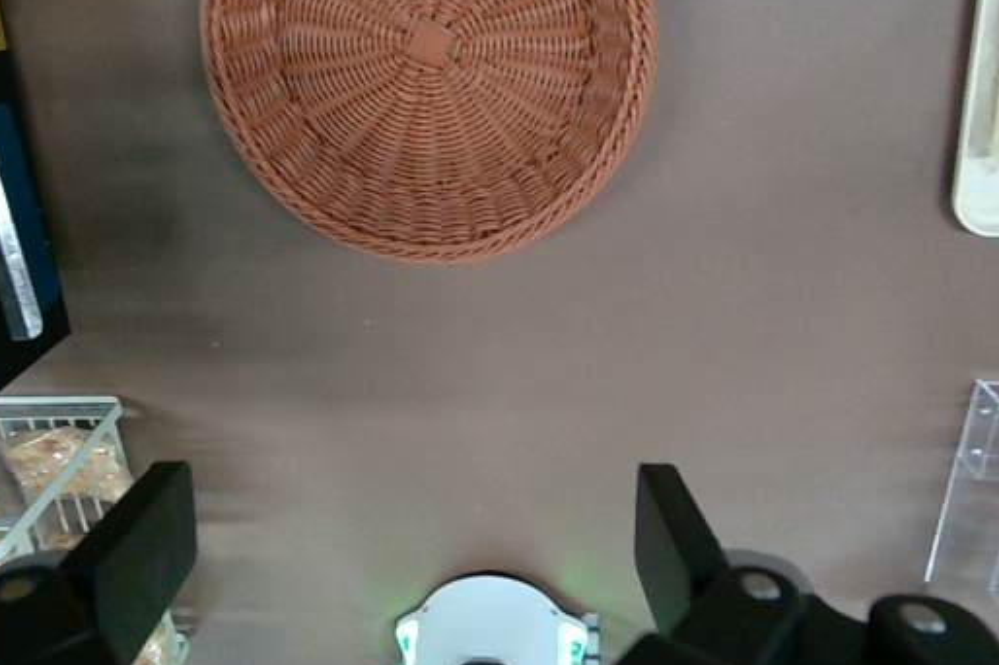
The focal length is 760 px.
In the wrist camera frame, the gripper points at the round reddish-brown wicker basket at 428,26 by going up.
The forward offset of the round reddish-brown wicker basket at 428,26 from the gripper's fingertips along the gripper's pointing direction is 379 mm.
